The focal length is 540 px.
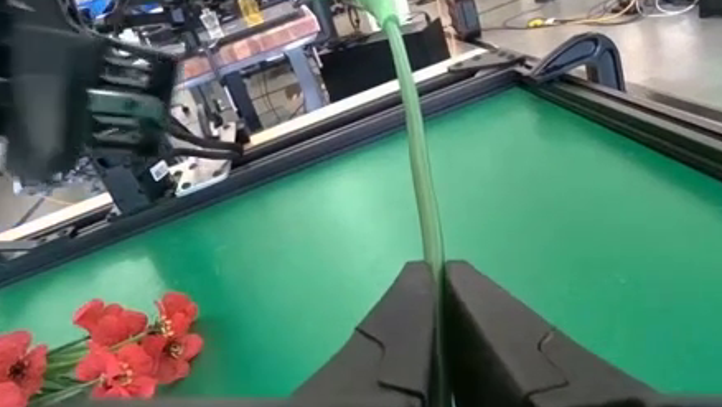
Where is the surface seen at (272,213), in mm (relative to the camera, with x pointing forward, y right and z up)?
(439, -72, -8)

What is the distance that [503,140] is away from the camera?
412 mm

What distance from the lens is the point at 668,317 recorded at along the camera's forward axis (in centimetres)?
21.2

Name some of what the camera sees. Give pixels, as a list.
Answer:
- green stem [417,168]

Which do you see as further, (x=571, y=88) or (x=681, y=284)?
(x=571, y=88)

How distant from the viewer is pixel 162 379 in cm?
26.5

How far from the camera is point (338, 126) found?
0.542 metres

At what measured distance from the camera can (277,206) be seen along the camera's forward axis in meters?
0.450

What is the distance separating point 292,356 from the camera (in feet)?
0.888

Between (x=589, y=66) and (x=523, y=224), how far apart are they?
0.698 ft

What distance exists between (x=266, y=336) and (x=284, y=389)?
4.7 cm

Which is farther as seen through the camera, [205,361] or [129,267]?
[129,267]

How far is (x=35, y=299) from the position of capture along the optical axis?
447 mm

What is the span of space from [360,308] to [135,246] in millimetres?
277

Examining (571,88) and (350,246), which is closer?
(350,246)

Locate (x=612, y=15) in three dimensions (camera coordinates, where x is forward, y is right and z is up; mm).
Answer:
(3581, 1732, 1295)

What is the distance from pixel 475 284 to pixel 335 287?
0.747 ft

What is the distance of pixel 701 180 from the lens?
0.283 meters
